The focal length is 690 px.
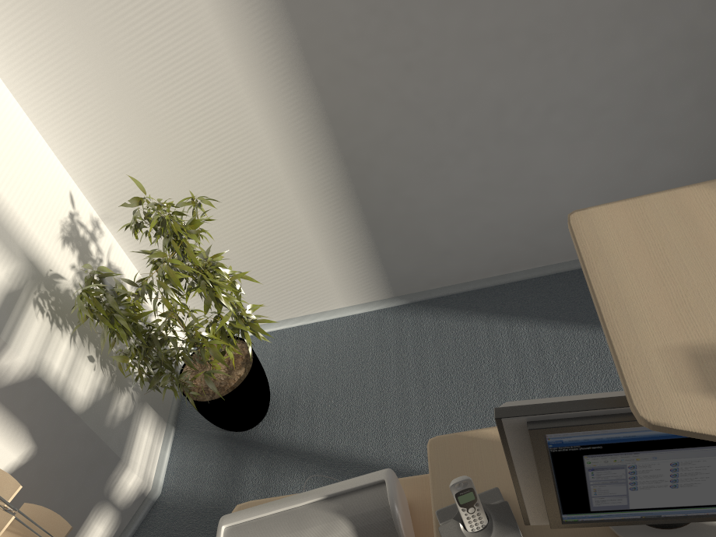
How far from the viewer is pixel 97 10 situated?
2.26 metres

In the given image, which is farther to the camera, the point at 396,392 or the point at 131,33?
the point at 396,392

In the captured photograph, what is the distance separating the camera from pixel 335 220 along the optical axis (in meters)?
2.87

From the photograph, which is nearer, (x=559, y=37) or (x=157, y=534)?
(x=559, y=37)

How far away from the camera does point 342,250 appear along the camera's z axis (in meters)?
2.98

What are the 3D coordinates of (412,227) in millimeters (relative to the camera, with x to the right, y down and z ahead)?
(226, -171, 2892)

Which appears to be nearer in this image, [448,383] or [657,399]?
[657,399]

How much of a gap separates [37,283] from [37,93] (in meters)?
0.69

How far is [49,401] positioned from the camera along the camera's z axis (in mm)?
2341

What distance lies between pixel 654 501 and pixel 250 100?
1861 millimetres

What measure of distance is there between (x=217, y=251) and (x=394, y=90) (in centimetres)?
107

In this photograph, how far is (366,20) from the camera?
228cm

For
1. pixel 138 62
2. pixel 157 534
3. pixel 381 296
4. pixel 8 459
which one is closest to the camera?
pixel 8 459

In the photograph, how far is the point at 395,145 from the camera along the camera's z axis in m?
2.62

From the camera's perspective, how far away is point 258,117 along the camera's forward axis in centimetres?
253

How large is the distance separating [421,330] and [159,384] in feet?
3.72

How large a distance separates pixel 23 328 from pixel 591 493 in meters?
1.86

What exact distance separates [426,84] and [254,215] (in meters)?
0.90

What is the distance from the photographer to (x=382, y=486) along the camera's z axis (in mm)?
1554

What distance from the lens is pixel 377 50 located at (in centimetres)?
235

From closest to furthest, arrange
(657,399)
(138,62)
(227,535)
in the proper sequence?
(657,399), (227,535), (138,62)

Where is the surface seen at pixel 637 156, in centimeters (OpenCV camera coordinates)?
(107, -43, 265)

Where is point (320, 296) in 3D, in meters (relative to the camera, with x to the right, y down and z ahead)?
(-0.17, 0.13, 3.17)
